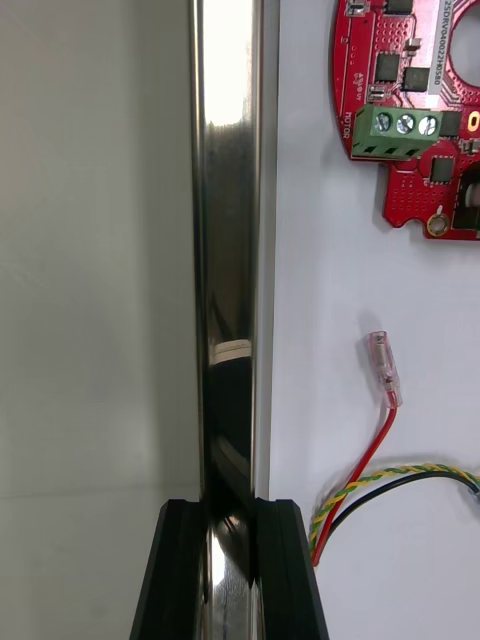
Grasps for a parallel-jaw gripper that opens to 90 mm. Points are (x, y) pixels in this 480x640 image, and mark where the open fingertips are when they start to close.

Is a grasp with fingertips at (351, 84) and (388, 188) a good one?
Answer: Yes

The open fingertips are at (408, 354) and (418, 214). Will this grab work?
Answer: No

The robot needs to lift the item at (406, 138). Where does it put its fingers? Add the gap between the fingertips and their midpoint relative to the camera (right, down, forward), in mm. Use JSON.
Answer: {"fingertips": [[379, 191], [401, 66]], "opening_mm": 34, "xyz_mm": [46, -55, 114]}

